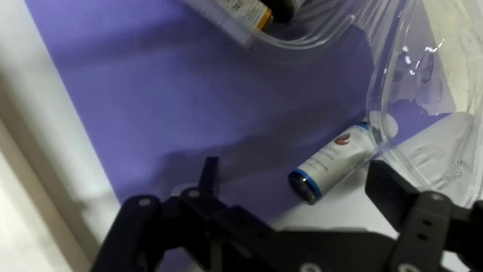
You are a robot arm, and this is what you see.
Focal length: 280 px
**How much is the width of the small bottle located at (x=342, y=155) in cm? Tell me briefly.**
roughly 2.2 centimeters

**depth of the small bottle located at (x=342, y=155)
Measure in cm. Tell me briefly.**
About 16.9 centimeters.

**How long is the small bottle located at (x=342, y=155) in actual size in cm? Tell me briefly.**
It measures roughly 5.9 centimeters.

